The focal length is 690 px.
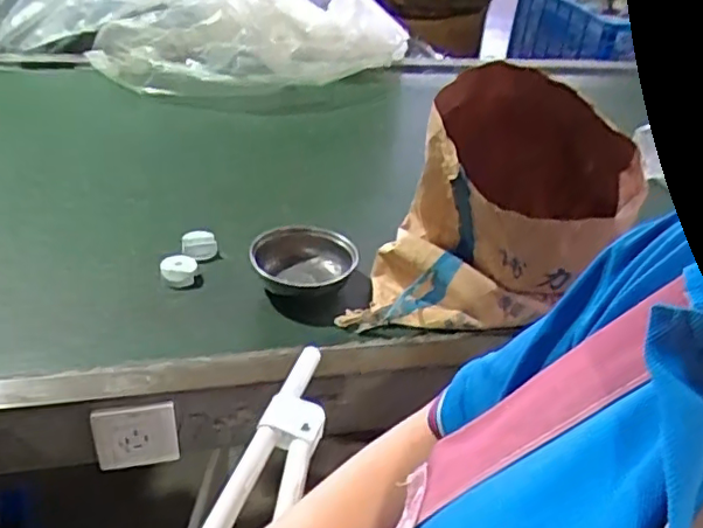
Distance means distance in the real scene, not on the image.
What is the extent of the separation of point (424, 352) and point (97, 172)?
29.03 inches

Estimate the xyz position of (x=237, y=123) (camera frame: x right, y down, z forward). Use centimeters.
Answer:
(-24.0, -29.7, 145.1)

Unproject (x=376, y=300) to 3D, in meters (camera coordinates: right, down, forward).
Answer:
(0.033, 0.049, 0.916)

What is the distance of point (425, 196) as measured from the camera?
2.978 feet

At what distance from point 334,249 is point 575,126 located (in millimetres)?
370

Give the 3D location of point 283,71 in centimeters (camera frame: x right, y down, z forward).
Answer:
(-15.3, -43.0, 153.9)

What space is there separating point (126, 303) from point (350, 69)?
908 millimetres

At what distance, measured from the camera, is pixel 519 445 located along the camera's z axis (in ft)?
0.847

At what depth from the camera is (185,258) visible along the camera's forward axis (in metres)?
0.975

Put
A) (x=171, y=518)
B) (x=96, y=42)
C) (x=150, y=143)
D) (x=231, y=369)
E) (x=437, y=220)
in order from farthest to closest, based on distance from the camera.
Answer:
(x=96, y=42), (x=171, y=518), (x=150, y=143), (x=437, y=220), (x=231, y=369)

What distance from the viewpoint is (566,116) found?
2.875 feet

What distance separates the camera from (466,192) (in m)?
0.792

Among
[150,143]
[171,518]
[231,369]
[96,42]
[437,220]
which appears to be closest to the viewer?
[231,369]

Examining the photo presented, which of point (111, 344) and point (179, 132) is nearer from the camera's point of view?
point (111, 344)

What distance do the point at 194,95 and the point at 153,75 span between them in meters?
0.109

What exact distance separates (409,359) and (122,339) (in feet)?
1.149

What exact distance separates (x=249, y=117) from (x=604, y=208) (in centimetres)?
81.5

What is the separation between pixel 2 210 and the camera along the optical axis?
3.771 feet

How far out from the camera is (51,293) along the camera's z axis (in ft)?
2.999

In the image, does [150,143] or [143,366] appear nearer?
[143,366]

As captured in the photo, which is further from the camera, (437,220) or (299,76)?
(299,76)

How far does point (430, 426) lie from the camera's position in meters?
0.430

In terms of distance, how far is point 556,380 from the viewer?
26.9cm
